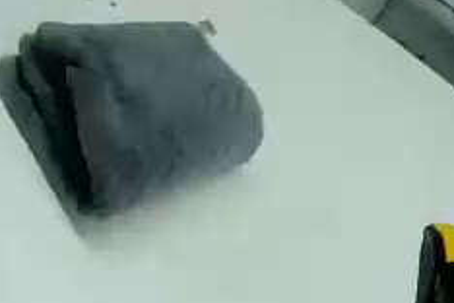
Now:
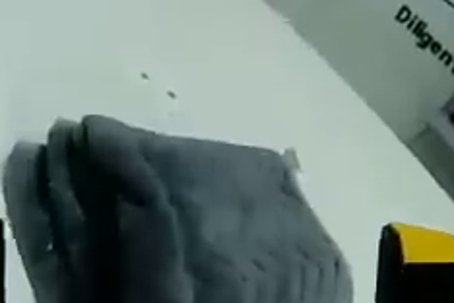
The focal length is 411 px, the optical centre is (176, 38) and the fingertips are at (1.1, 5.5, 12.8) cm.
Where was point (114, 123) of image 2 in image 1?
[58, 24]
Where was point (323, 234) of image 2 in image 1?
[228, 71]
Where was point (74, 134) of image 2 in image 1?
[33, 39]
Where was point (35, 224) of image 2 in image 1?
[21, 102]
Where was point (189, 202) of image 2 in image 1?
[117, 64]
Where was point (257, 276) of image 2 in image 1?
[170, 100]
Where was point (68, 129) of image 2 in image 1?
[30, 37]
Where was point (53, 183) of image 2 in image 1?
[27, 74]
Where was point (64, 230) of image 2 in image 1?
[40, 101]
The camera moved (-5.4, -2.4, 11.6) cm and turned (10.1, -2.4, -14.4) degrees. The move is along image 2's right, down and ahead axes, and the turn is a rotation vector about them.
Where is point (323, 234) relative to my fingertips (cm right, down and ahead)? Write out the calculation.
In image 1: (228, 71)
Lens distortion: too large to triangulate
Estimated depth: about 24.4 cm
Right of the camera: about 9.9 cm
Down from the camera: about 13.2 cm
From the fingertips = (right, down, depth) - fingertips = (9.9, 13.2, 24.4) - (1.1, 5.5, 12.8) = (8.8, 7.7, 11.6) cm
Between the fingers? no
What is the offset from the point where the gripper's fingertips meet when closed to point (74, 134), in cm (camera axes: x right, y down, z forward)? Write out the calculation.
In image 1: (33, 39)
Lens distortion: too large to triangulate
Estimated depth: about 22.9 cm
Right of the camera: about -5.9 cm
Down from the camera: about 5.6 cm
From the fingertips = (right, down, depth) - fingertips = (-5.9, 5.6, 22.9) - (1.1, 5.5, 12.8) = (-7.0, 0.1, 10.1) cm
Between the fingers? no
